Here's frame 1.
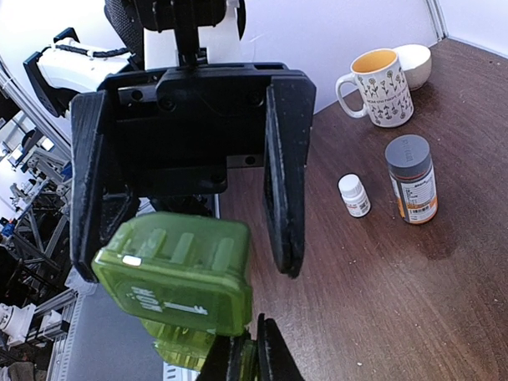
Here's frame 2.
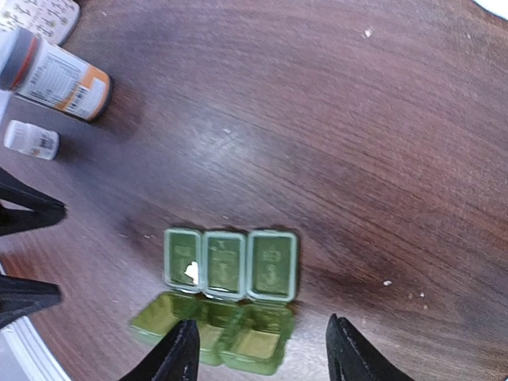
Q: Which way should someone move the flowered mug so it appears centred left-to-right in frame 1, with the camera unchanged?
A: left
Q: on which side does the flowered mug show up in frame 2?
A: left
